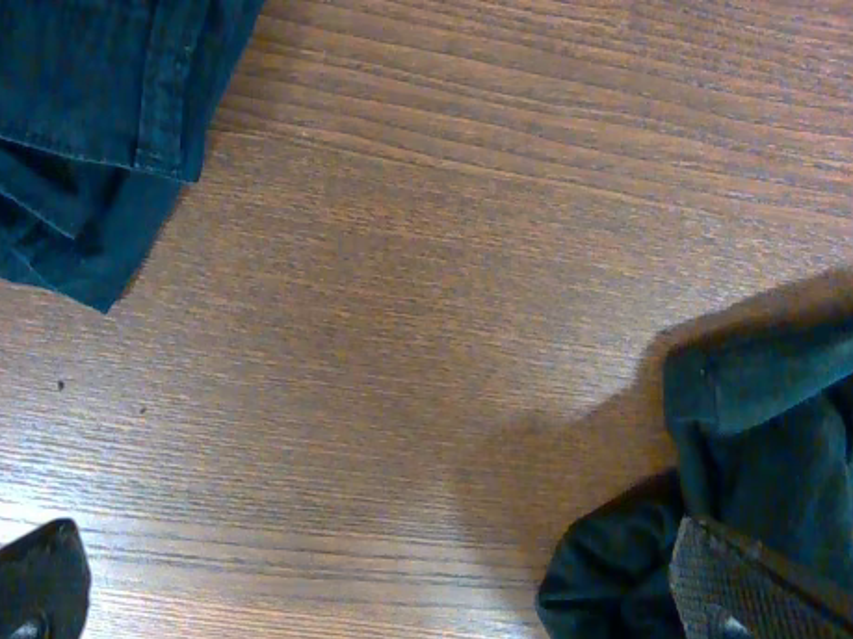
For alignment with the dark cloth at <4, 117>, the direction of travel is left.
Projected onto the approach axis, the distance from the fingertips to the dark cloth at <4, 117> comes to 9.8 cm.
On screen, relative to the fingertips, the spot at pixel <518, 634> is lower.
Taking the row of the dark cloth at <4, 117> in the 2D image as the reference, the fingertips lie below it.
